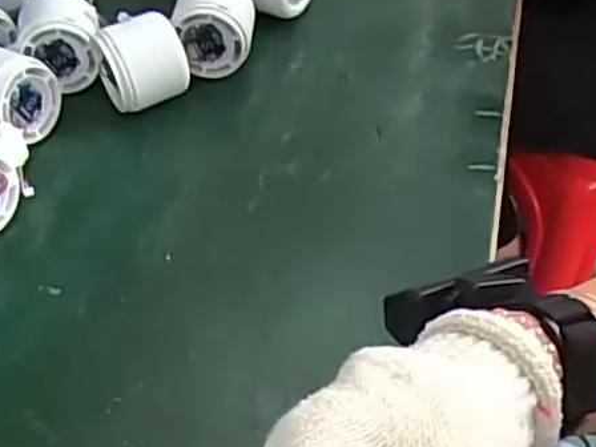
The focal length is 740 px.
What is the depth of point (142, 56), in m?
0.501
